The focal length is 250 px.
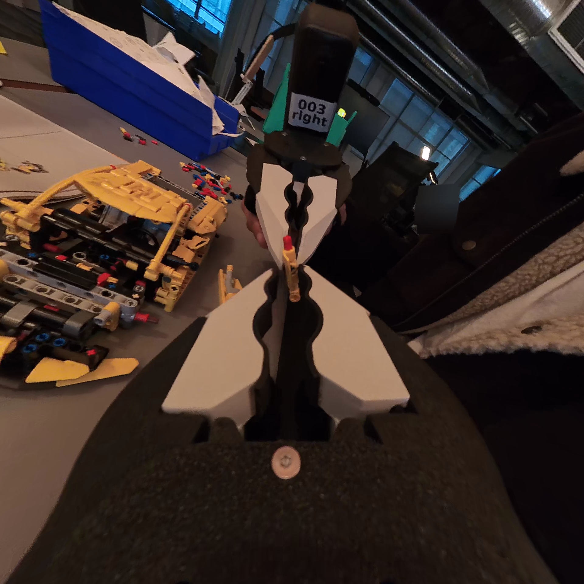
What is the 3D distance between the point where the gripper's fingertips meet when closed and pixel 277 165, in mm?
106

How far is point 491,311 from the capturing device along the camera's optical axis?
260 mm

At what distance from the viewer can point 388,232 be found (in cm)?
39.3

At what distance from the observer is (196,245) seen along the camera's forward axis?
23.1 centimetres

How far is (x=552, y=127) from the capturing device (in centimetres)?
26.7

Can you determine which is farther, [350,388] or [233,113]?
[233,113]

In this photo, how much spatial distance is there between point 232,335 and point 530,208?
0.330m

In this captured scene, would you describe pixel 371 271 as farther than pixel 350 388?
Yes

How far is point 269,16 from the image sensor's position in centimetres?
484.5

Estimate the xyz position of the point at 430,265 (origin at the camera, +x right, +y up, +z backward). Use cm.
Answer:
(19.0, 3.7, -33.6)

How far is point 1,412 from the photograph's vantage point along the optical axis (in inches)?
4.80

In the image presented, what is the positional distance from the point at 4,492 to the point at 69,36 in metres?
0.615

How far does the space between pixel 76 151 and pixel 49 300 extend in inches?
10.69

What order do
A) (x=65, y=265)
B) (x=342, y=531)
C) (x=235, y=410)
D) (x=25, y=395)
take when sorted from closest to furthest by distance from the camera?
(x=342, y=531)
(x=235, y=410)
(x=25, y=395)
(x=65, y=265)

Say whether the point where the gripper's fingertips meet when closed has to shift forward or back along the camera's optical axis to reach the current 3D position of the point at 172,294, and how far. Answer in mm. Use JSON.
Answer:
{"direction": "forward", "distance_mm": 49}

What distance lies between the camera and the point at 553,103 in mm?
3747

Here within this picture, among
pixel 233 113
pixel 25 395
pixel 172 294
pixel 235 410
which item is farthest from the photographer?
pixel 233 113

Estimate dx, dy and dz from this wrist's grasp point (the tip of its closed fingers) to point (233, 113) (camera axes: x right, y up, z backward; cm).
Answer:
(-14.4, 42.6, -45.1)

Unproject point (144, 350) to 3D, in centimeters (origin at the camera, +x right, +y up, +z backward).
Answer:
(-10.8, -4.3, -17.9)

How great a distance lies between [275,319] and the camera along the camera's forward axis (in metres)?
0.277

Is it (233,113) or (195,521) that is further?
(233,113)

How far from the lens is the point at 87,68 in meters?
0.415

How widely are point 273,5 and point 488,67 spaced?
4.117 meters

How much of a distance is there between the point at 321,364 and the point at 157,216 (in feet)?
0.587

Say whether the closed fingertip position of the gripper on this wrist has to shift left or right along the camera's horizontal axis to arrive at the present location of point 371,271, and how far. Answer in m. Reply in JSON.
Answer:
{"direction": "right", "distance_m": 0.133}

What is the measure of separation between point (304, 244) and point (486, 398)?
0.208 m

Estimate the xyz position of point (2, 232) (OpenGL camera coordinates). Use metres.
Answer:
(-0.222, 0.046, -0.188)
